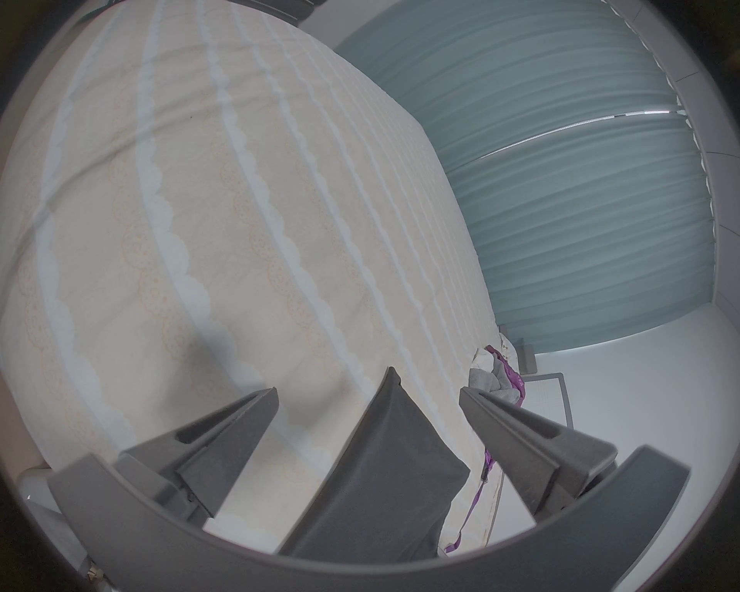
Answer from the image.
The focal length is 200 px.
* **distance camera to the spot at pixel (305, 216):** 16.9 centimeters
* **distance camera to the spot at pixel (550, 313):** 127.7 centimeters
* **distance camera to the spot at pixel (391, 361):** 22.0 centimeters
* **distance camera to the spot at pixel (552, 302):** 123.9 centimeters
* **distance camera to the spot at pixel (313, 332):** 15.2 centimeters
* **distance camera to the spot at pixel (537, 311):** 133.9 centimeters
